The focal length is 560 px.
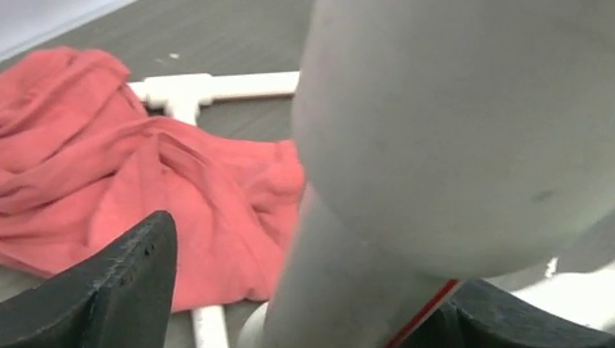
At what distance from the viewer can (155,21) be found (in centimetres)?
65.8

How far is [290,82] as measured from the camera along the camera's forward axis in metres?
0.611

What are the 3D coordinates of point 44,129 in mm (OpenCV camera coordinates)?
(-238, -41, 486)

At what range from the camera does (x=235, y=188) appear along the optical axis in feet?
1.619

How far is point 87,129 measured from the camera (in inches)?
19.63

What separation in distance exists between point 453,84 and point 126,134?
47.4 cm

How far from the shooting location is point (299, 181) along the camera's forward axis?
545 mm

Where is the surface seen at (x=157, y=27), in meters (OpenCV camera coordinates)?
(-0.180, -0.175, 0.651)

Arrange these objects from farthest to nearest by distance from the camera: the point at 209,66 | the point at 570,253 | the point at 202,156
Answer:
1. the point at 209,66
2. the point at 570,253
3. the point at 202,156

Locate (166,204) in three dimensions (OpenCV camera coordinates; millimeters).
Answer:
(-122, 26, 473)

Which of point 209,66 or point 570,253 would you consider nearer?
point 570,253

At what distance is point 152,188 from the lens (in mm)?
472

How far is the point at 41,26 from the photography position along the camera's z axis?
62.0 centimetres

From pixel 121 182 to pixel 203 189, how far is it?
2.79 inches

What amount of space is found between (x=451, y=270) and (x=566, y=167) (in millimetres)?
20

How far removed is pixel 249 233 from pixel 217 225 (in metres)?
0.028

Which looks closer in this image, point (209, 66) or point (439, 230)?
point (439, 230)

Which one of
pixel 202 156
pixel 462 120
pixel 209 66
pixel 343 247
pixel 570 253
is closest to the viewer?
pixel 462 120

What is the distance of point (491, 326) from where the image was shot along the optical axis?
7.6 centimetres

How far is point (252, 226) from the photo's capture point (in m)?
0.477

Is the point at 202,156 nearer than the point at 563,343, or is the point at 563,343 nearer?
the point at 563,343

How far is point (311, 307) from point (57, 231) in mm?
423
